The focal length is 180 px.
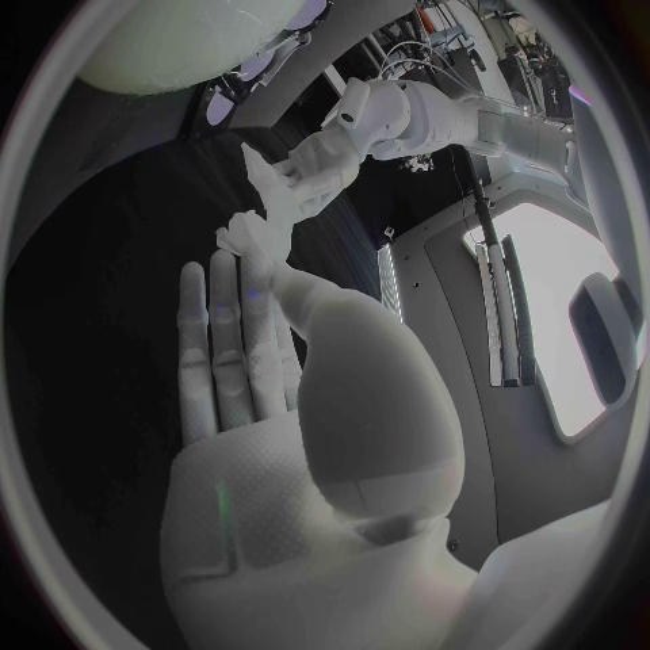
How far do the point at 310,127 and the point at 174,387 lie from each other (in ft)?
8.637

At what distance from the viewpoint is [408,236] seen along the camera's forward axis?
104.35 inches

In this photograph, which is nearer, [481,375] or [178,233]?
[178,233]

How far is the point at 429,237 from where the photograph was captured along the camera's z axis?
2215 mm

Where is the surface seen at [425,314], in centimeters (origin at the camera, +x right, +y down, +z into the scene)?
(112.3, -8.1, 173.5)

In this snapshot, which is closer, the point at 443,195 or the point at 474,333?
the point at 474,333

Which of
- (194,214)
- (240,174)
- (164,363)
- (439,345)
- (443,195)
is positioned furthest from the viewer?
(443,195)

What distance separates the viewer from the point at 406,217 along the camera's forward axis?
8.427 ft

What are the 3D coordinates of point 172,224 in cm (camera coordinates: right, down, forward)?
(-45.0, -24.6, 41.7)

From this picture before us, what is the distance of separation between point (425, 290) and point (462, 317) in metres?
0.575

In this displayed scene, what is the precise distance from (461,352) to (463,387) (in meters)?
0.262

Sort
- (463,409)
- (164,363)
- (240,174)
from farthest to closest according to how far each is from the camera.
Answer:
(463,409) > (240,174) > (164,363)

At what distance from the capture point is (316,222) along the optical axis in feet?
4.180

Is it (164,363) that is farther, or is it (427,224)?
(427,224)

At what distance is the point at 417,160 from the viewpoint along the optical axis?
4.328 ft

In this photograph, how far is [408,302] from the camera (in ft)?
6.622

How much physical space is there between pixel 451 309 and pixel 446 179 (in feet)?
5.671

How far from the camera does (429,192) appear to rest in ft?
7.150

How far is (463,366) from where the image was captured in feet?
3.923

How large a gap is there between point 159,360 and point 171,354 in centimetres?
3.6

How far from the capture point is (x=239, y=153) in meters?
0.726

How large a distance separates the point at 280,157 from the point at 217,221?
33.84 inches

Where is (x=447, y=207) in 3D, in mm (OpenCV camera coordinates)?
(1968, -1438, 2178)
